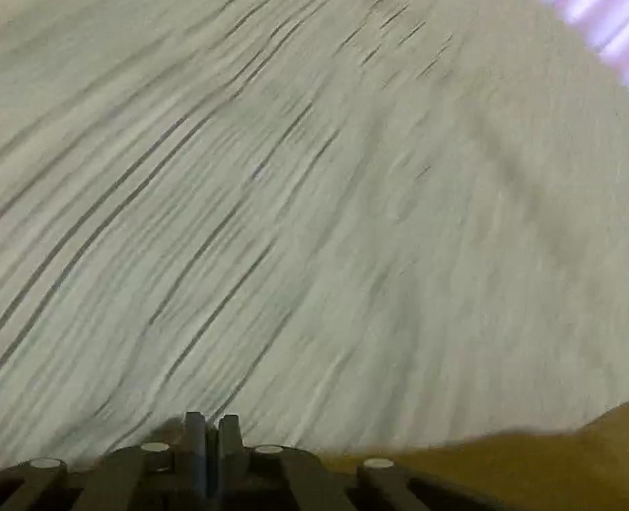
What's the range from the camera to the point at (x=627, y=164)? I need it in m. Digits only. Answer: 0.579
Judge whether the point at (x=342, y=414) lies more than 0.13 m away from the camera. Answer: Yes
the depth at the point at (x=382, y=169)? I need it in m. Digits only. Answer: 0.251
